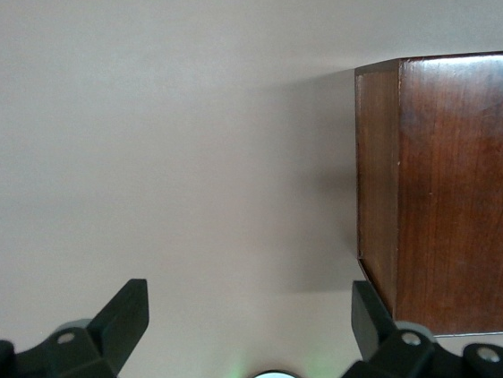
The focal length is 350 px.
To face the block at <456, 128> head-on, the hand should translate 214 mm right and 86 mm up.
